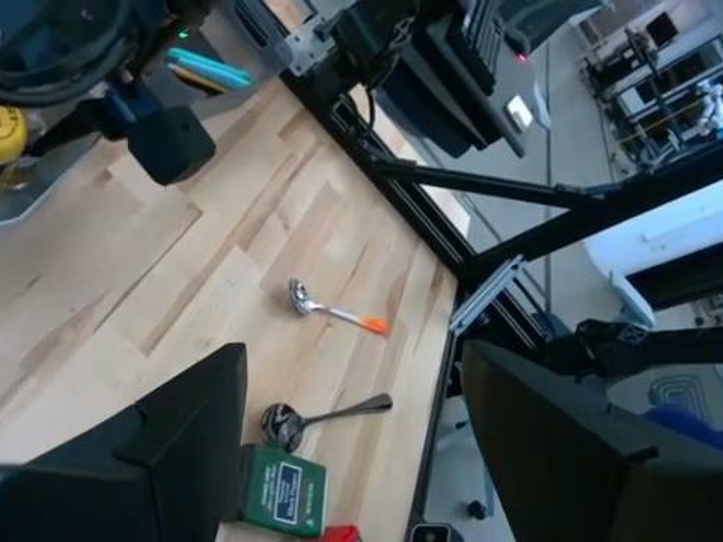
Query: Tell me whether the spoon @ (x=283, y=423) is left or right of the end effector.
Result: Left
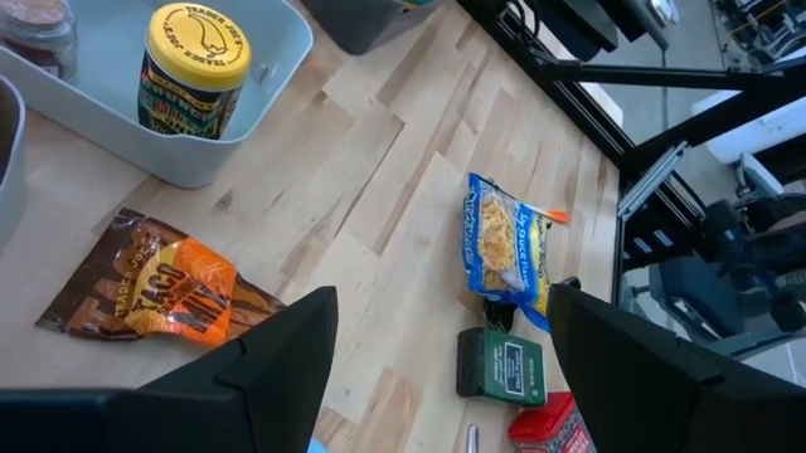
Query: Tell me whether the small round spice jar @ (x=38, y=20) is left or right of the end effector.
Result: Left
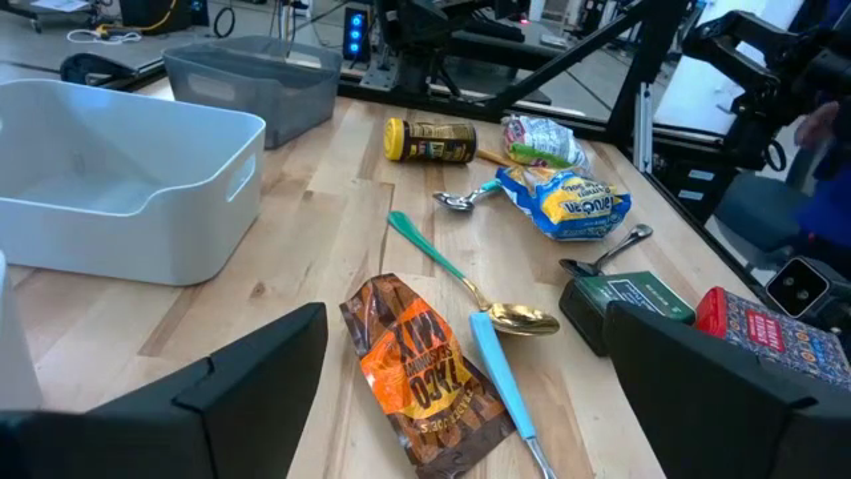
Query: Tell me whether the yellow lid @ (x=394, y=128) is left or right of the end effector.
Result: Left
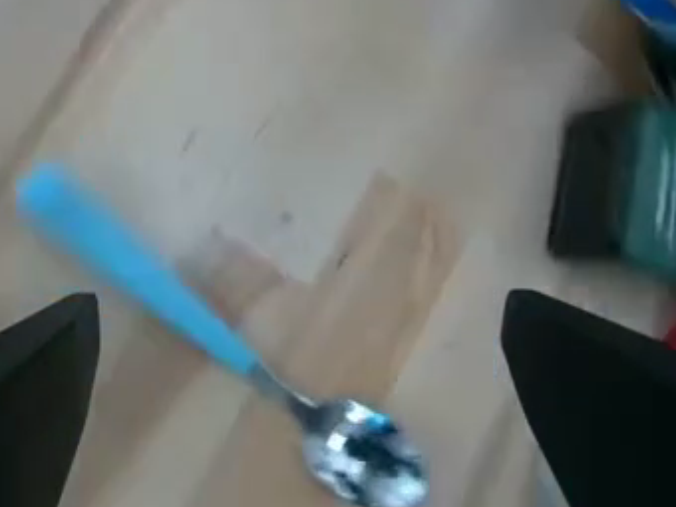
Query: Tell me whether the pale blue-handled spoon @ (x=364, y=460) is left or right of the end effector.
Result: Right
